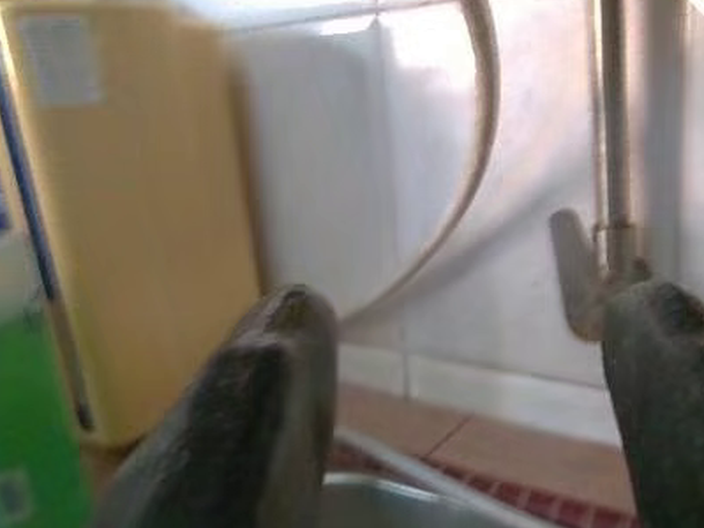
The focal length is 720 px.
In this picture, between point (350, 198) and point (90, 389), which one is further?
point (350, 198)

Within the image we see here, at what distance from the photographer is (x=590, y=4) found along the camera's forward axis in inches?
13.66

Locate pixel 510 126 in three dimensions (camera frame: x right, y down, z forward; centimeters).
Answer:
(9.6, -8.3, 42.3)

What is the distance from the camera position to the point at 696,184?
1.194ft

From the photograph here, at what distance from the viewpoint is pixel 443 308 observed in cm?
48.6

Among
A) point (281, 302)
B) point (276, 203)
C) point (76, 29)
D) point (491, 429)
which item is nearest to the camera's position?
point (281, 302)

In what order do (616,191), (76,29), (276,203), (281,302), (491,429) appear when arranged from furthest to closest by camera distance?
1. (276,203)
2. (491,429)
3. (76,29)
4. (616,191)
5. (281,302)

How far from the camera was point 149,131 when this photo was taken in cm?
46.7

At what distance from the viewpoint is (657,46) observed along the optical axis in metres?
0.358

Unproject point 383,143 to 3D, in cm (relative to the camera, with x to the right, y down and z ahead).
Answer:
(2.2, -8.2, 48.6)

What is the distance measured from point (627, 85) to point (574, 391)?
0.623ft

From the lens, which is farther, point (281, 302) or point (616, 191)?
point (616, 191)

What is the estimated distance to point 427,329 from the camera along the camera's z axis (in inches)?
19.69

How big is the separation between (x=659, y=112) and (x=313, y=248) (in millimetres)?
274

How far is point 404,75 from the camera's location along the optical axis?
463mm

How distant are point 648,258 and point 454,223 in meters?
0.114

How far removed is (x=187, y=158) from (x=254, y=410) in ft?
1.465

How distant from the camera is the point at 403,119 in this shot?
47.1 centimetres

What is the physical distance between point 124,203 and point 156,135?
5.1 centimetres

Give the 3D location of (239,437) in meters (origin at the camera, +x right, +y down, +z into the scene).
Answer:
(-0.010, 0.015, 0.064)

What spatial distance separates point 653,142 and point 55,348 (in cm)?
34.0

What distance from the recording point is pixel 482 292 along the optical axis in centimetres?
46.4

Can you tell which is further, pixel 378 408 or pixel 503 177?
pixel 378 408
